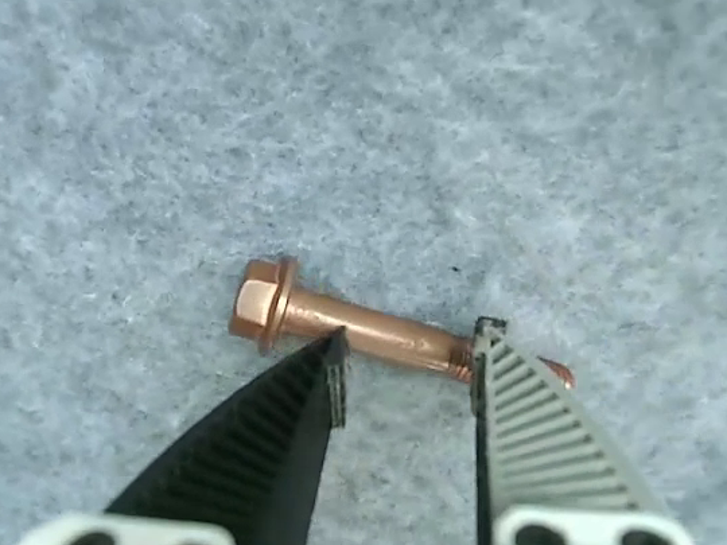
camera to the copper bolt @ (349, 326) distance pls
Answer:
4.2 inches.
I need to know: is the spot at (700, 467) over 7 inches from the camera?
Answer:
No.
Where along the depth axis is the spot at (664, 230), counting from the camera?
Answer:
3.6 inches.
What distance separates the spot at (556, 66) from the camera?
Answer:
3.1 inches.
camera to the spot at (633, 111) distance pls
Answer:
3.2 inches.
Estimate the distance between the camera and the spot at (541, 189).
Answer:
3.5 inches.
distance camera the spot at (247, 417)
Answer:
4.0 inches.
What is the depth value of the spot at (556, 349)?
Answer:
4.2 inches.
